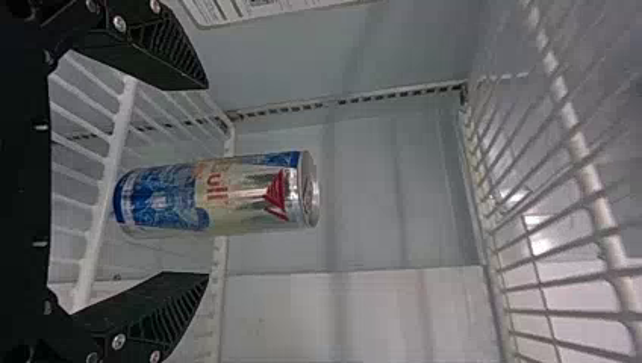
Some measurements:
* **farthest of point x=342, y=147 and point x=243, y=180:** Point x=342, y=147.
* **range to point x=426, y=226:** 34.9 cm.
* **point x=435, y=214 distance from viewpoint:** 35.2 cm.
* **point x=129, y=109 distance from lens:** 23.9 cm.
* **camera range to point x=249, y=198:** 20.3 cm.
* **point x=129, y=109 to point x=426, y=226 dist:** 29.1 cm.
